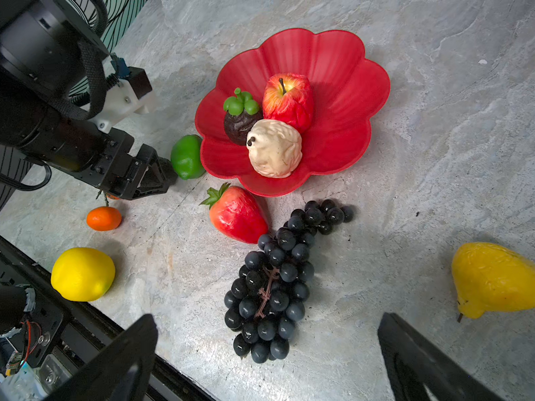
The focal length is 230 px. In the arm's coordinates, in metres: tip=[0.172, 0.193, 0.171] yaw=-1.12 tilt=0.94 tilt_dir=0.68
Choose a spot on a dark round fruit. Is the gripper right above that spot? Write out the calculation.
Dark round fruit: pixel (279, 299)
Spot straight below the gripper: (311, 316)
Error right in the picture ~ -0.023 m
Error up in the picture ~ 0.013 m
Picture right, in the arm's axes = (cos(yaw), sin(yaw)) = (cos(-1.12), sin(-1.12)) = (0.436, -0.900)
Picture up, in the arm's axes = (-sin(yaw), cos(yaw)) = (0.900, 0.436)
Move = error right * picture right + error up * picture up = -0.023 * (0.436, -0.900) + 0.013 * (0.900, 0.436) = (0.002, 0.026) m
Target = tip + move = (0.172, 0.193) + (0.002, 0.026) = (0.174, 0.219) m
Length of the move = sqrt(0.002**2 + 0.026**2) = 0.026 m
Lined up (within 0.02 m)? 0.026 >= 0.02, so no
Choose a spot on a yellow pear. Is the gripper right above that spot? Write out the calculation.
Yellow pear: pixel (500, 281)
Spot straight below the gripper: (311, 316)
Error right in the picture ~ 0.146 m
Error up in the picture ~ 0.022 m
Picture right, in the arm's axes = (cos(yaw), sin(yaw)) = (cos(-1.12), sin(-1.12)) = (0.436, -0.900)
Picture up, in the arm's axes = (-sin(yaw), cos(yaw)) = (0.900, 0.436)
Move = error right * picture right + error up * picture up = 0.146 * (0.436, -0.900) + 0.022 * (0.900, 0.436) = (0.083, -0.122) m
Target = tip + move = (0.172, 0.193) + (0.083, -0.122) = (0.255, 0.071) m
Length of the move = sqrt(0.083**2 + (-0.122)**2) = 0.148 m
Lined up (within 0.02 m)? 0.148 >= 0.02, so no
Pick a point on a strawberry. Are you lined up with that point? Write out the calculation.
Strawberry: pixel (236, 216)
Spot straight below the gripper: (311, 316)
Error right in the picture ~ -0.071 m
Error up in the picture ~ 0.097 m
Picture right, in the arm's axes = (cos(yaw), sin(yaw)) = (cos(-1.12), sin(-1.12)) = (0.436, -0.900)
Picture up, in the arm's axes = (-sin(yaw), cos(yaw)) = (0.900, 0.436)
Move = error right * picture right + error up * picture up = -0.071 * (0.436, -0.900) + 0.097 * (0.900, 0.436) = (0.056, 0.106) m
Target = tip + move = (0.172, 0.193) + (0.056, 0.106) = (0.228, 0.299) m
Length of the move = sqrt(0.056**2 + 0.106**2) = 0.120 m
Lined up (within 0.02 m)? 0.120 >= 0.02, so no
